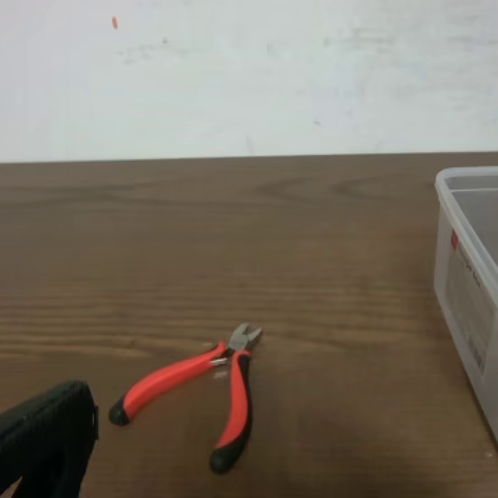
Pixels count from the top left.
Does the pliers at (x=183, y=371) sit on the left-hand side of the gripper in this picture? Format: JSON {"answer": true}
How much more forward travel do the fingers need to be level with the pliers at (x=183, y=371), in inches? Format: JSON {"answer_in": 6.1}
